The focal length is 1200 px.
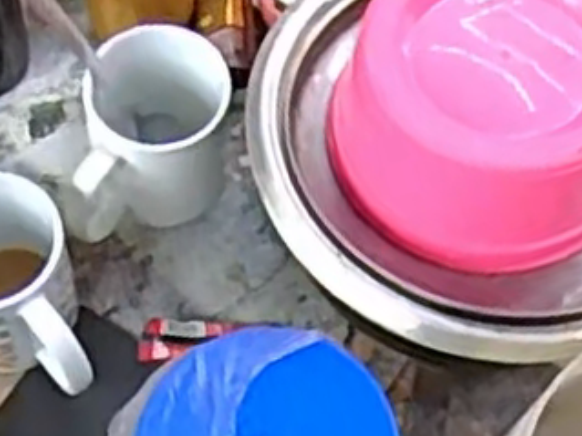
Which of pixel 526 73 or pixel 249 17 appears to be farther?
pixel 249 17

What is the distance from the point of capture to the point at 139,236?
2.371 feet

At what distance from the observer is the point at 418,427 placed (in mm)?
688

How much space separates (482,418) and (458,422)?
0.043ft

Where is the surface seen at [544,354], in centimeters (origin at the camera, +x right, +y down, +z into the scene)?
(12.1, 6.5, 58.3)

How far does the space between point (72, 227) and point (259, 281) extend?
0.392 feet

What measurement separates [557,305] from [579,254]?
0.104ft

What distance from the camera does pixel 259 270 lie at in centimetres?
72.1

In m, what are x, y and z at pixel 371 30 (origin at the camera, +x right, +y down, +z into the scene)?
(0.040, -0.093, 0.592)

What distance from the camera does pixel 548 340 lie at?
0.583 meters

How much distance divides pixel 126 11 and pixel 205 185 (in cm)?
12.8

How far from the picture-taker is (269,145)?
616mm

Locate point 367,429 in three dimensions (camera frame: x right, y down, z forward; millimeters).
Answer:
(34, 94, 539)

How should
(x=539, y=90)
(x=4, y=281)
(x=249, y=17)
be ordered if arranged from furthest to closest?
(x=249, y=17) > (x=4, y=281) > (x=539, y=90)

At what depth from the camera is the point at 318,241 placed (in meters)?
0.598

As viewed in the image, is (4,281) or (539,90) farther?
(4,281)

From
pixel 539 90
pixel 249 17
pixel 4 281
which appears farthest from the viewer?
pixel 249 17

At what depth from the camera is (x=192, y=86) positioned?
2.245 feet

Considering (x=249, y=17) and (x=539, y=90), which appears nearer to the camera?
(x=539, y=90)

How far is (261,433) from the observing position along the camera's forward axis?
531mm

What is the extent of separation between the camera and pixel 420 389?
0.697m

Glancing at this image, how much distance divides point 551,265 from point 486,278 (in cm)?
3.4

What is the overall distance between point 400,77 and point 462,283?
0.120m
